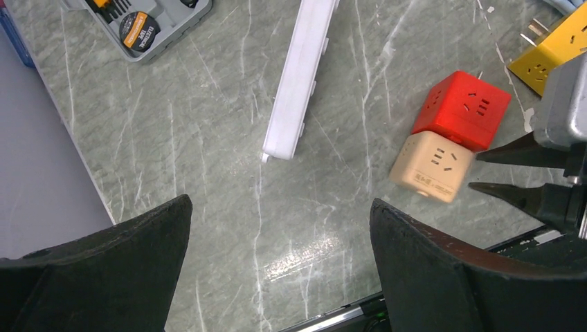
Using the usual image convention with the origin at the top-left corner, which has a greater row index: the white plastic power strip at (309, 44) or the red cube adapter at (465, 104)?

the red cube adapter

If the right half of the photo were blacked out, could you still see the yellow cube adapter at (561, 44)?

no

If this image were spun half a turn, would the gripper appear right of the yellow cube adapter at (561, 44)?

yes

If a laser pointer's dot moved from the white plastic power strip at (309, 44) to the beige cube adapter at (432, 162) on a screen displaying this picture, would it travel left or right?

right

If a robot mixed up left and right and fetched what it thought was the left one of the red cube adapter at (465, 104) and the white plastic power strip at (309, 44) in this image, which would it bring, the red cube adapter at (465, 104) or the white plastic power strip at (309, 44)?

the red cube adapter

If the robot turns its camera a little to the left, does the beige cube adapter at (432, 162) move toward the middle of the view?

no

